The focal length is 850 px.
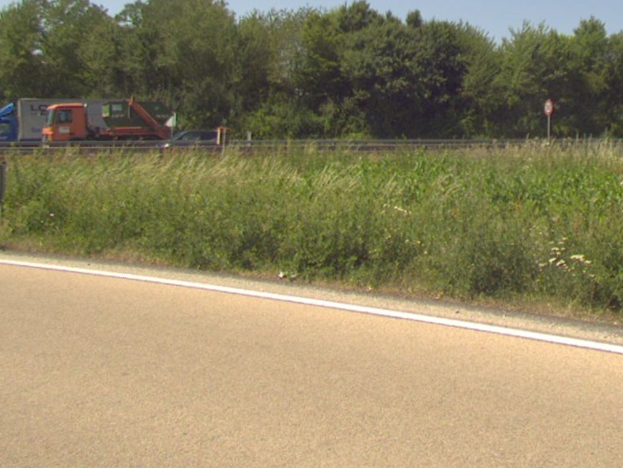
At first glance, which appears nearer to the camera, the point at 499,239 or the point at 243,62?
the point at 499,239

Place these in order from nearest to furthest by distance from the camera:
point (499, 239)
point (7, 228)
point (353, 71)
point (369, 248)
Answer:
point (499, 239)
point (369, 248)
point (7, 228)
point (353, 71)

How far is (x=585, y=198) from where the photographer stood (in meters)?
9.37

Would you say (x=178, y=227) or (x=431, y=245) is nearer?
(x=431, y=245)

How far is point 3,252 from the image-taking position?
10.6 m

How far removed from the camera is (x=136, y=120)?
48539 millimetres

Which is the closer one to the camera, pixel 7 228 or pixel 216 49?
pixel 7 228

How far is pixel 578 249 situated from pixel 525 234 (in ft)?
1.70

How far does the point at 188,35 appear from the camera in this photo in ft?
255

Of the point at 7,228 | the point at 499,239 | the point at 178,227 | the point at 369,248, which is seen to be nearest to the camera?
the point at 499,239

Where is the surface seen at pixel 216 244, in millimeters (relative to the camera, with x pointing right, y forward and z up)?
(-961, 9081, -91)

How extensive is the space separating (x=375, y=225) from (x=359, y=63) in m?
70.5

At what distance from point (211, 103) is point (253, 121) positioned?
14.0ft

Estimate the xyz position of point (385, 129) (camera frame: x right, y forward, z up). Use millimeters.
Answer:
(6975, 78316, 9360)

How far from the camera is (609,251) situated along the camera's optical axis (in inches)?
267

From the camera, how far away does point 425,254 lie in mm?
8371

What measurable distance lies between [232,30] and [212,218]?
2841 inches

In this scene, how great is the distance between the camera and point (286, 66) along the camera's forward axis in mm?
78282

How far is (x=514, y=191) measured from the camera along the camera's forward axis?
411 inches

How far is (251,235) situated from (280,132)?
70.3 meters

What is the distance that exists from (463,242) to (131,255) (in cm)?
376

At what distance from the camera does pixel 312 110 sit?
79068 mm

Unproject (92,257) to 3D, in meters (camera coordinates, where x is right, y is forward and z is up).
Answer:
(-2.37, 9.78, -0.22)
